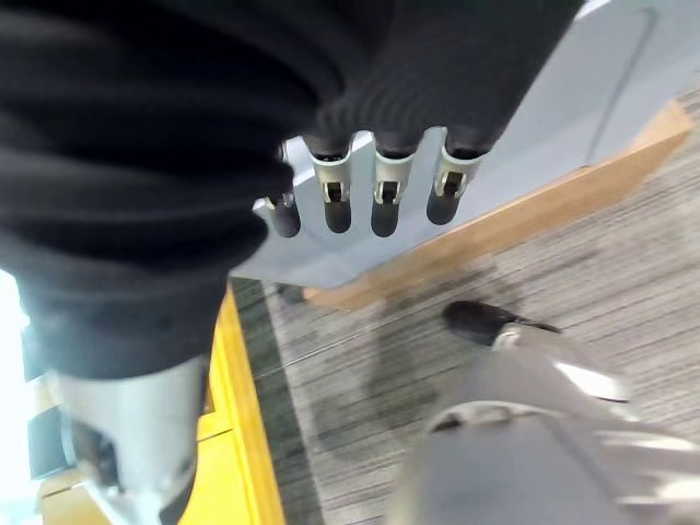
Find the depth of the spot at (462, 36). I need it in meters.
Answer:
Estimated at 0.068 meters.
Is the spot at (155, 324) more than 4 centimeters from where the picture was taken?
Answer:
Yes
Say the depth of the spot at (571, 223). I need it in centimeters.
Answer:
61.1 centimeters.
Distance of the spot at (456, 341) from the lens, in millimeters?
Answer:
The spot at (456, 341) sits about 619 millimeters away.
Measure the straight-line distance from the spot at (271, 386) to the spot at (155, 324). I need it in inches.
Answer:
Best guess: 28.1 inches.
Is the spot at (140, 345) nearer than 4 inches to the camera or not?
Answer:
Yes
